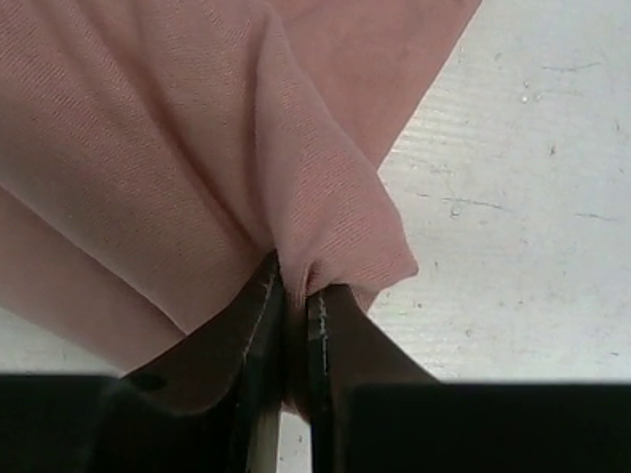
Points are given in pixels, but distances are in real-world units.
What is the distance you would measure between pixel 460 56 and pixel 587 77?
0.055 m

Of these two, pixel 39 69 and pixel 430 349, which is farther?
pixel 430 349

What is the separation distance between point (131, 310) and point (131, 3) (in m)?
0.093

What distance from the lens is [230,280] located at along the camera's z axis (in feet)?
0.529

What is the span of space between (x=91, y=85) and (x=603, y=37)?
199 mm

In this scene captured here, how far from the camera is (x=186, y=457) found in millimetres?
41

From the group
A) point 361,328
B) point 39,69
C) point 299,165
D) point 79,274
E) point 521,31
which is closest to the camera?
point 361,328

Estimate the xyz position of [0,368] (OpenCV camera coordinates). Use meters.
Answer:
(-0.113, 0.047, 0.229)

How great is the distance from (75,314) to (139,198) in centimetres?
6.5

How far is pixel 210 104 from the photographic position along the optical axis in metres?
0.157

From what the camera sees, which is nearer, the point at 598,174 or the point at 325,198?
the point at 325,198

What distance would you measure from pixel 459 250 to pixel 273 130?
0.128 meters

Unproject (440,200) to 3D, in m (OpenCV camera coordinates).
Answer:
(0.049, -0.014, 0.245)

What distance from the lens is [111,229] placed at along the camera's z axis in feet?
0.531

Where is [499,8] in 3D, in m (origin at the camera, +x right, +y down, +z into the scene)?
(0.072, -0.089, 0.239)

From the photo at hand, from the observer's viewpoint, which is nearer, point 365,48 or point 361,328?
point 361,328

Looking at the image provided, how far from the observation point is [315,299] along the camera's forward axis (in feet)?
0.376

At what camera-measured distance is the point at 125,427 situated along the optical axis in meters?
0.035

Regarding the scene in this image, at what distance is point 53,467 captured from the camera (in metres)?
0.033

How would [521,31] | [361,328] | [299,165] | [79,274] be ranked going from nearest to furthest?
[361,328] → [299,165] → [79,274] → [521,31]

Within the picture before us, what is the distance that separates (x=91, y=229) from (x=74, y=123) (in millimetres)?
27

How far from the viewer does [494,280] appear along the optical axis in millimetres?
253

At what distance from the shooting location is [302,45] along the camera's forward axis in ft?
0.681
